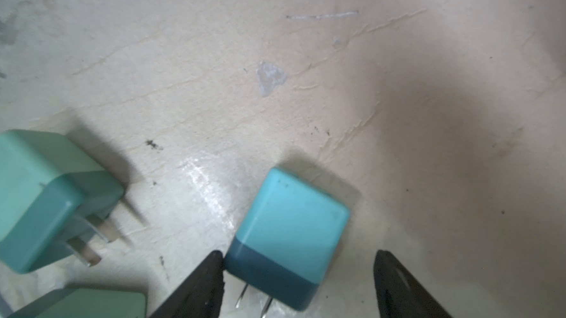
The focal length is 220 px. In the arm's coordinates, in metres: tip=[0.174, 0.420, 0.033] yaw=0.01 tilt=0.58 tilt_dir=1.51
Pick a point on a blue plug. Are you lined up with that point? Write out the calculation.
Blue plug: at (297, 218)
Where the gripper would land: (302, 265)
Offset right in the image ≈ -0.003 m
Offset up in the image ≈ 0.020 m
Image right, in the arm's axes = (cos(yaw), sin(yaw)) = (cos(0.01), sin(0.01)) = (1.000, 0.010)
Image up, in the arm's axes = (-sin(yaw), cos(yaw)) = (-0.010, 1.000)
Move = offset right × image right + offset up × image up = -0.003 × (1.000, 0.010) + 0.020 × (-0.010, 1.000) = (-0.003, 0.020) m
New position = tip + move = (0.174, 0.420) + (-0.003, 0.020) = (0.171, 0.440) m
Distance to move = √((-0.003)² + 0.020²) = 0.02022 m
Lined up (within 0.02 m)? 0.02022 ≥ 0.02, so no
